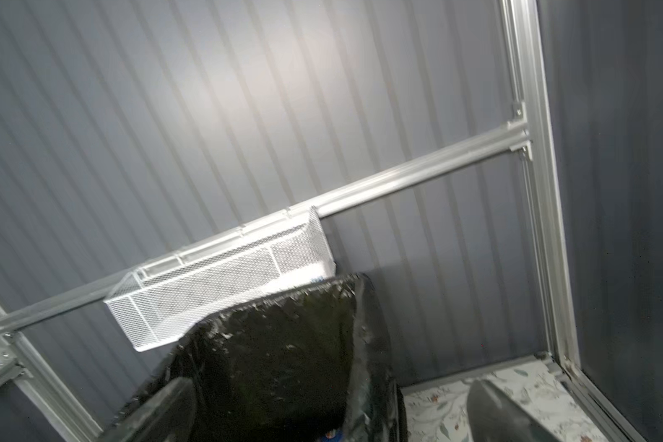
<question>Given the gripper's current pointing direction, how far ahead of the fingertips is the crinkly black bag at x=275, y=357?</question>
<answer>26.5 cm</answer>
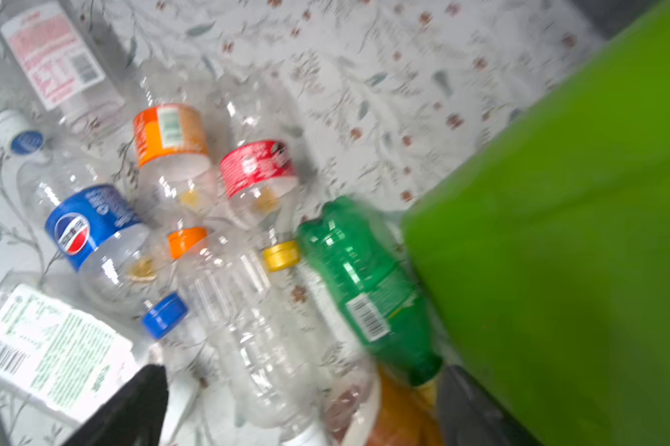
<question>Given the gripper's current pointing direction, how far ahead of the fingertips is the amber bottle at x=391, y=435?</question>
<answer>6.8 cm</answer>
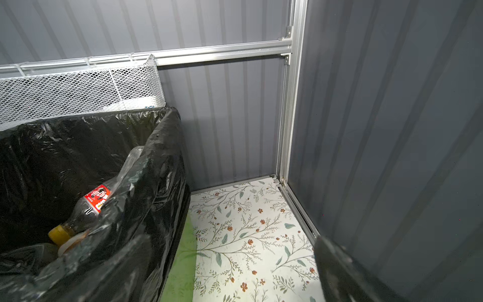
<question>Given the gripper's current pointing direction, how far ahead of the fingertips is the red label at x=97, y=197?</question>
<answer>18.9 cm</answer>
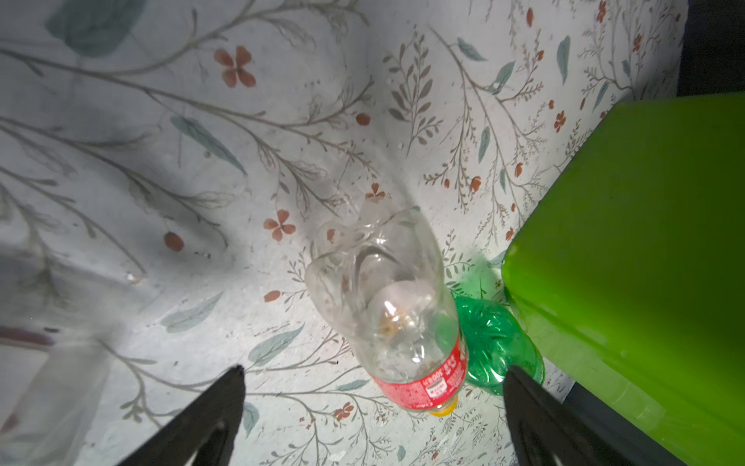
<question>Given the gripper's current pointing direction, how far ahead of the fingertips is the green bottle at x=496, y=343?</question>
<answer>6.9 cm</answer>
